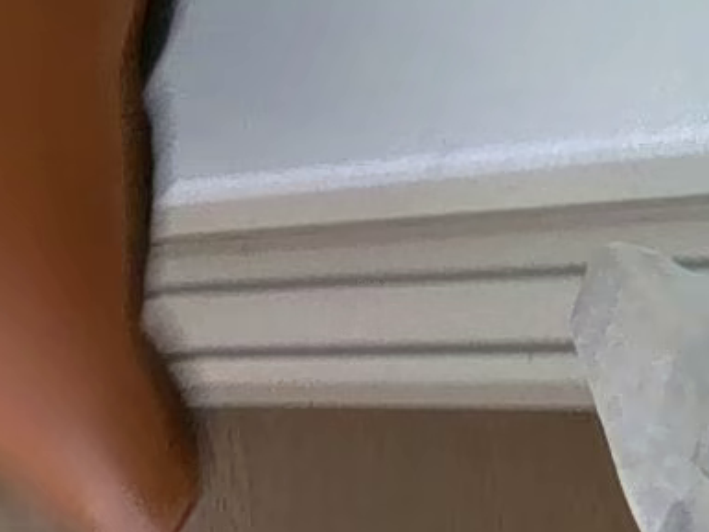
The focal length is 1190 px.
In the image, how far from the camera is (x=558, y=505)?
75.1 cm

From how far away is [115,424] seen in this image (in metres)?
0.139

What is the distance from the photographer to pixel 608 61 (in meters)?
0.633

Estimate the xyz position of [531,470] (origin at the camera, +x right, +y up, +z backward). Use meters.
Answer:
(0.099, -0.121, -0.754)

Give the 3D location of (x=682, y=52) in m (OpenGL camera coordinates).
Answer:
(0.146, 0.099, -0.621)

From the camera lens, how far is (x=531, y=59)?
64.5 cm

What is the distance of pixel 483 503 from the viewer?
76.6cm

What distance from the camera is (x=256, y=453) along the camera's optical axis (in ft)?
2.668

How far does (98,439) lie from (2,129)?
0.038 metres

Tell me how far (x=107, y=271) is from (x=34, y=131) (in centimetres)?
1.8

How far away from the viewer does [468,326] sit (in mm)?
671

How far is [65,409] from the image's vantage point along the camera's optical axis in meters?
0.139

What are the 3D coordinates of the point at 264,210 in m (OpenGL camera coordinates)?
(-0.054, 0.032, -0.701)

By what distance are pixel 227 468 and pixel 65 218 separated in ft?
2.313

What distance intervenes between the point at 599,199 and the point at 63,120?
52.8 cm

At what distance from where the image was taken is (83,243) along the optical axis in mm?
134

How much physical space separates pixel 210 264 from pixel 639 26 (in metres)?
0.257

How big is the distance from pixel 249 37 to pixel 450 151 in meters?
0.133
